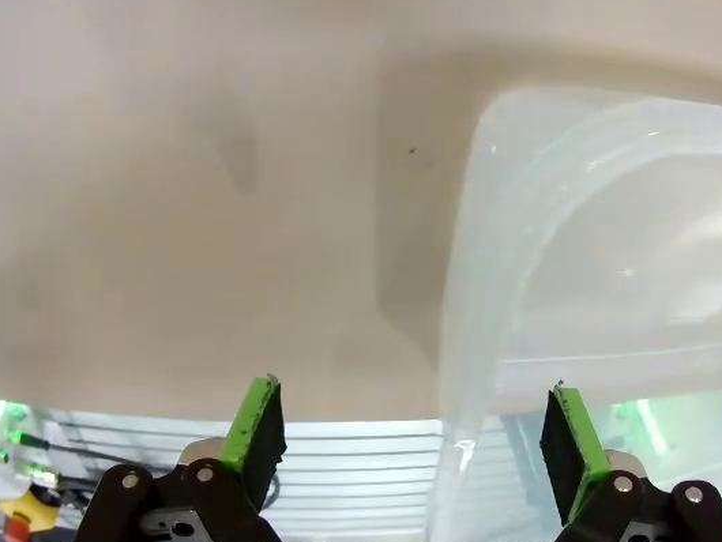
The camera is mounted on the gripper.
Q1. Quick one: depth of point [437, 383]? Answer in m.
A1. 0.252 metres

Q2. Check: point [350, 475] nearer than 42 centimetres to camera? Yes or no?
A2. No

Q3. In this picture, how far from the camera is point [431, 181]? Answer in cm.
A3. 18.8 centimetres

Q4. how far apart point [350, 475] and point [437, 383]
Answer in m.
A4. 0.348 metres

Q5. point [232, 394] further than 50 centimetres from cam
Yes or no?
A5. No

